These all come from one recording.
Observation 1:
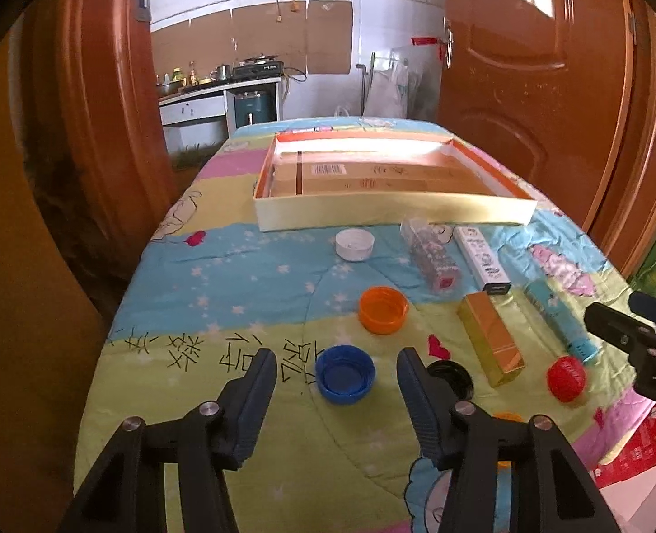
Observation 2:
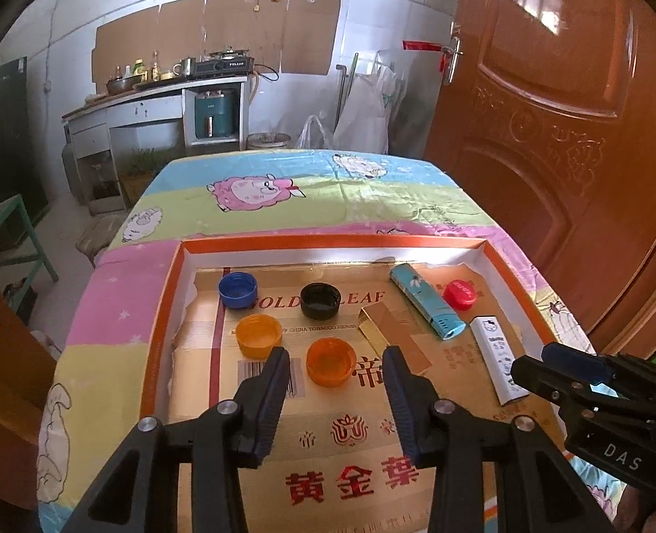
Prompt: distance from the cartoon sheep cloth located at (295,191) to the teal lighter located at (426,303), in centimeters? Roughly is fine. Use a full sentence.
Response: From the cartoon sheep cloth located at (295,191) to the teal lighter located at (426,303) it is 23 cm.

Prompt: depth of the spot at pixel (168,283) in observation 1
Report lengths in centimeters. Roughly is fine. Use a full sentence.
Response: The z-distance from the camera to the spot at pixel (168,283) in observation 1 is 20 cm.

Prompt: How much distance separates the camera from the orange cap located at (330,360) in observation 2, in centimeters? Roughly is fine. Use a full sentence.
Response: Relative to the camera, the orange cap located at (330,360) in observation 2 sits at a depth of 16 cm.

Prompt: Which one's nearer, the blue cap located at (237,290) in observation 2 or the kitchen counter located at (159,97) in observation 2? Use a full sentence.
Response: In the depth comparison of the blue cap located at (237,290) in observation 2 and the kitchen counter located at (159,97) in observation 2, the closer one is the blue cap.

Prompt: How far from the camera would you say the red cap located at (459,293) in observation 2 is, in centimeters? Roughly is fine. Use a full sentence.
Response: The red cap located at (459,293) in observation 2 is at a depth of 22 cm.

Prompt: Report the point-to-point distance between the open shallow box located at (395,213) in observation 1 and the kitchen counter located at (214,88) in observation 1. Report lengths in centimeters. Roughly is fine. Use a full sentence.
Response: Measured point to point, the open shallow box located at (395,213) in observation 1 and the kitchen counter located at (214,88) in observation 1 are 167 cm apart.

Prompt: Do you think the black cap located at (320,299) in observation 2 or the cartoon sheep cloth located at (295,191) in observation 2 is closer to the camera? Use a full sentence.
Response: Of the black cap located at (320,299) in observation 2 and the cartoon sheep cloth located at (295,191) in observation 2, the shallower in depth is the black cap.

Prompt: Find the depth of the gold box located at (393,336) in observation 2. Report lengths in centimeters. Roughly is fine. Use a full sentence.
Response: The gold box located at (393,336) in observation 2 lies at roughly 17 cm from the camera.

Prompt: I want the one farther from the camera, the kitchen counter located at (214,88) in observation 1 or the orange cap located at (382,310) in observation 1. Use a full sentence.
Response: Comparing the orange cap located at (382,310) in observation 1 and the kitchen counter located at (214,88) in observation 1, the more distant object is the kitchen counter.

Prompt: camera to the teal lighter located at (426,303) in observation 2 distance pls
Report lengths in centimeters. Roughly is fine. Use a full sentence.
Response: The camera sees the teal lighter located at (426,303) in observation 2 at a depth of 21 cm.

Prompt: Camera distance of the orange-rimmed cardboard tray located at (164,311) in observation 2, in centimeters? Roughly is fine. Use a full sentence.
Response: From the lens, the orange-rimmed cardboard tray located at (164,311) in observation 2 is about 16 cm away.

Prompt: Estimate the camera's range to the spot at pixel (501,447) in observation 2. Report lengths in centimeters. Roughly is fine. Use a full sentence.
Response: The image puts the spot at pixel (501,447) in observation 2 at a depth of 6 cm.

